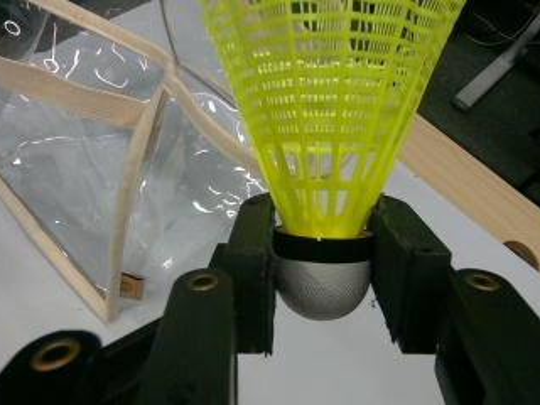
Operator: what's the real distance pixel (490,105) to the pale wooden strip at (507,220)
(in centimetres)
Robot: approximately 111.4cm
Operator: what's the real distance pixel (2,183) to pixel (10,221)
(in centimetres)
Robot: approximately 3.9cm
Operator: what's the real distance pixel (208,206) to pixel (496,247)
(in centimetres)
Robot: approximately 29.8cm
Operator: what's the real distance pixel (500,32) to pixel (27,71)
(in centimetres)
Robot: approximately 175.0cm
